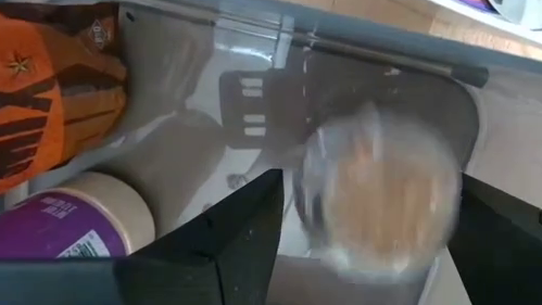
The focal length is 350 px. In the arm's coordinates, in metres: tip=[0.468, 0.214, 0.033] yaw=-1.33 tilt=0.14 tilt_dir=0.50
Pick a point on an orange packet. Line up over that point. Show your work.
Orange packet: at (38, 91)
Where the gripper would land: (355, 178)
Error right in the image ~ -0.087 m
Error up in the image ~ 0.030 m
Image right, in the arm's axes = (cos(yaw), sin(yaw)) = (cos(-1.33), sin(-1.33)) = (0.238, -0.971)
Image up, in the arm's axes = (-sin(yaw), cos(yaw)) = (0.971, 0.238)
Move = error right * image right + error up * image up = -0.087 * (0.238, -0.971) + 0.030 * (0.971, 0.238) = (0.008, 0.092) m
New position = tip + move = (0.468, 0.214) + (0.008, 0.092) = (0.476, 0.306) m
Distance to move = sqrt(0.008**2 + 0.092**2) = 0.092 m
Lined up to begin with (within 0.02 m)? 0.092 >= 0.02, so no
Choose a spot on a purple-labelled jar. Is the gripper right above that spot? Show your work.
Purple-labelled jar: at (61, 228)
Where the gripper would land: (355, 178)
Error right in the image ~ -0.091 m
Error up in the image ~ -0.014 m
Image right, in the arm's axes = (cos(yaw), sin(yaw)) = (cos(-1.33), sin(-1.33)) = (0.238, -0.971)
Image up, in the arm's axes = (-sin(yaw), cos(yaw)) = (0.971, 0.238)
Move = error right * image right + error up * image up = -0.091 * (0.238, -0.971) + (-0.014) * (0.971, 0.238) = (-0.035, 0.085) m
New position = tip + move = (0.468, 0.214) + (-0.035, 0.085) = (0.433, 0.299) m
Distance to move = sqrt((-0.035)**2 + 0.085**2) = 0.092 m
Lined up (within 0.02 m)? 0.092 >= 0.02, so no
